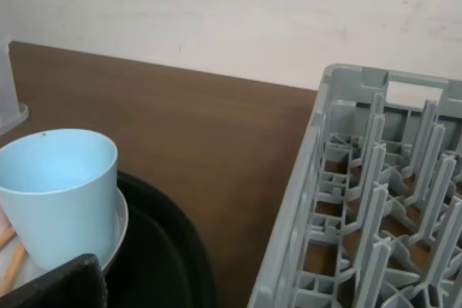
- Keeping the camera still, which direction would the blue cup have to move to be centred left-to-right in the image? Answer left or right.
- right
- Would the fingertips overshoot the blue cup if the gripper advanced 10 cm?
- no
